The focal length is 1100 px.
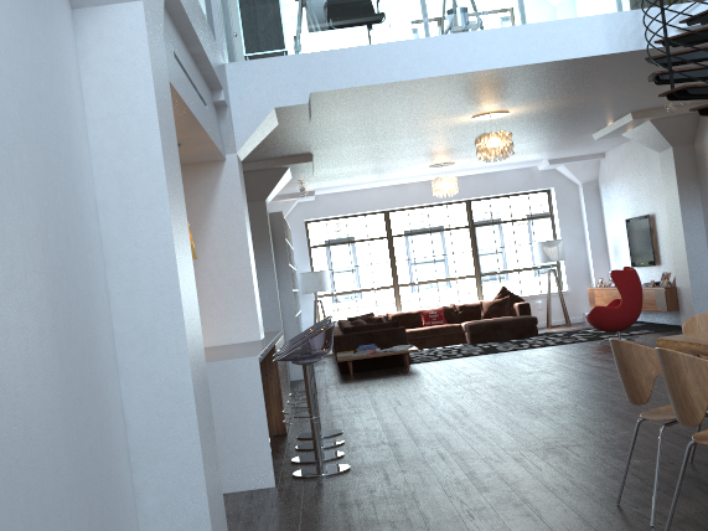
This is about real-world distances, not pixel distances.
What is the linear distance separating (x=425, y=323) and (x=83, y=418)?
51.4 ft

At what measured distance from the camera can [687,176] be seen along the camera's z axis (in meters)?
15.2

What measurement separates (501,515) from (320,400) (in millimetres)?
6966

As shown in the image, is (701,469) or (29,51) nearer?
(29,51)

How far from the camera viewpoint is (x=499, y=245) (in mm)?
20958

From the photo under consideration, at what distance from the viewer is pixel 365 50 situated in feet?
32.4

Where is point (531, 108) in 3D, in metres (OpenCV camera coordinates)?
(2.04, -1.81, 12.78)

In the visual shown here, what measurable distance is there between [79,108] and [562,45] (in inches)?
249

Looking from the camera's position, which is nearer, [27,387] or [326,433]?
[27,387]

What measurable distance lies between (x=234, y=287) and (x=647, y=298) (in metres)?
8.78

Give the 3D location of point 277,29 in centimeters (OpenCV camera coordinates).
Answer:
(-69, -212, 989)

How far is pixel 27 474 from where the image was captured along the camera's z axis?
3052 millimetres

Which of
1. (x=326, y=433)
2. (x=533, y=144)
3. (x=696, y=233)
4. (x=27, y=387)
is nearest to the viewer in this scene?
(x=27, y=387)

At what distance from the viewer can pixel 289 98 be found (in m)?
9.83

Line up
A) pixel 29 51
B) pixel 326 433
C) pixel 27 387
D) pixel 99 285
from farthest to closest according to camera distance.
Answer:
pixel 326 433 → pixel 99 285 → pixel 29 51 → pixel 27 387

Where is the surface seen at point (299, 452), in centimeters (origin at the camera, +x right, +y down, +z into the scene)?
(-43, 146, 856)

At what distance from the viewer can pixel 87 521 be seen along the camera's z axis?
12.1ft

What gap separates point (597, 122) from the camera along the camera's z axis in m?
15.0

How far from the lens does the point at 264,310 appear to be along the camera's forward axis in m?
15.0

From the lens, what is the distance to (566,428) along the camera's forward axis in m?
8.06

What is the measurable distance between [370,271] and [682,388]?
16589mm

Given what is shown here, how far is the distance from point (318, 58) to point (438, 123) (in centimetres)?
339

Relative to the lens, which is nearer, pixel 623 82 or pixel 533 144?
pixel 623 82
